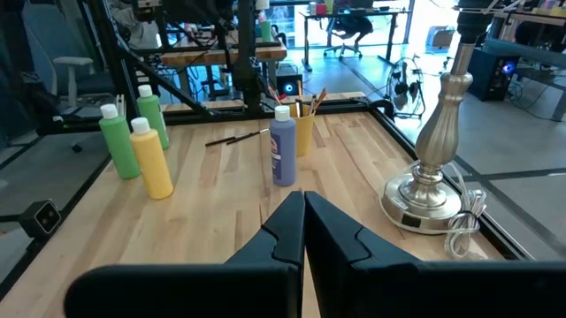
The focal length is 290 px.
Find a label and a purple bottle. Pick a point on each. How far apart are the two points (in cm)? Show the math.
Label: pixel (276, 140), depth ≈ 54.3 cm
Purple bottle: pixel (284, 124), depth ≈ 52.7 cm
Difference in the image plane ≈ 3.0 cm
Depth difference = 54.3 - 52.7 = 1.6 cm
Straight-line distance = sqrt(difference in the image plane^2 + depth difference^2) = sqrt(3.0^2 + 1.6^2) = 3.4 cm
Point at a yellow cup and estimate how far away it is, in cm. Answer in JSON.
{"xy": [305, 122], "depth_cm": 64.1}
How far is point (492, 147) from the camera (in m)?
2.294
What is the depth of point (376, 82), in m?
3.489
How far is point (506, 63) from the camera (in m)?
2.870
